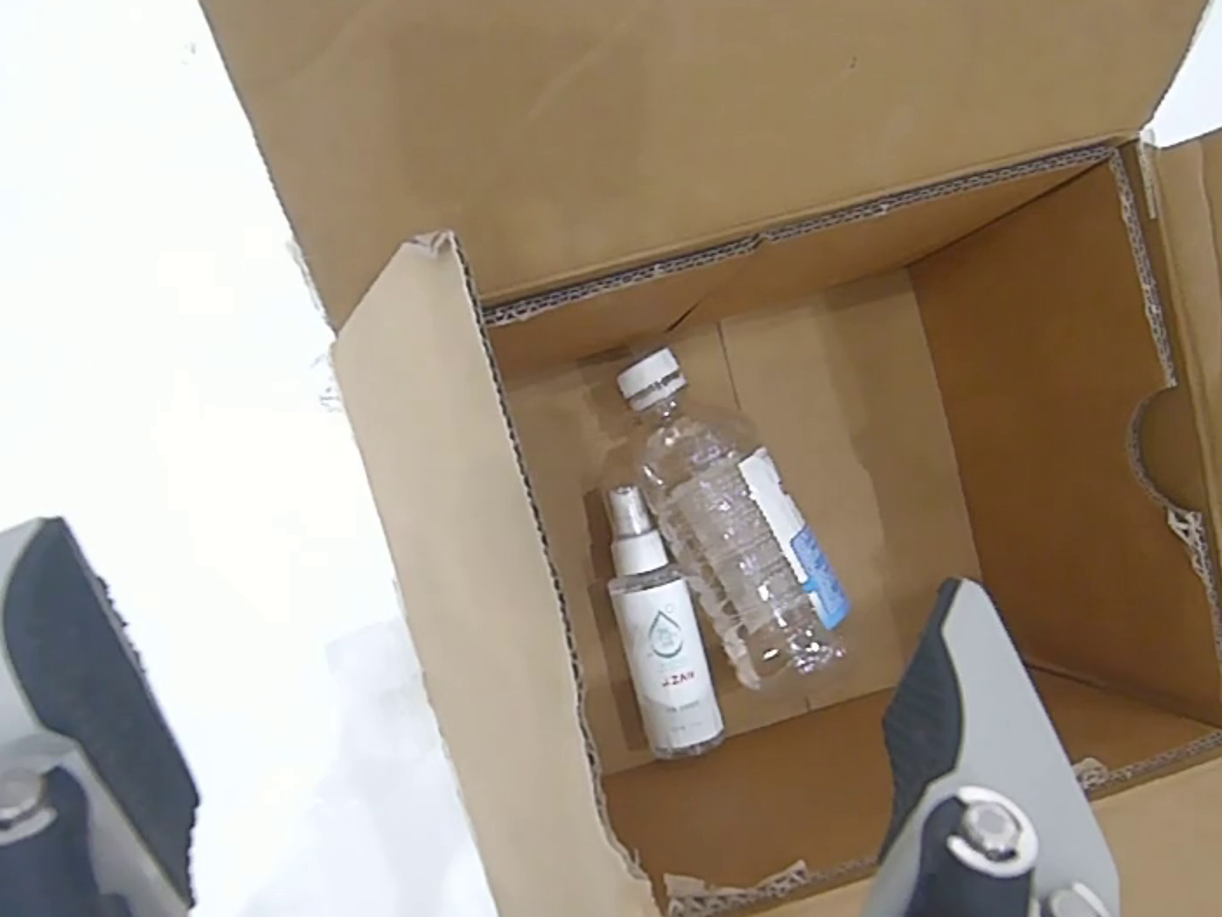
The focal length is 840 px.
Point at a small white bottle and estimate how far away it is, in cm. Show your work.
Position in the image: (679, 708)
Edge pixels: (621, 484), (692, 755)
Span in pixels = sqrt((692 - 621)^2 + (755 - 484)^2) = 280 px
Actual span ≈ 14.0 cm
Depth = focal length * actual span / span in pixels = 840 * 14.0 / 280 = 42.0 cm
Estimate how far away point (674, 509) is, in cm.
41.5
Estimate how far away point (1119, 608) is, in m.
0.37
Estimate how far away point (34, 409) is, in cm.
42.6
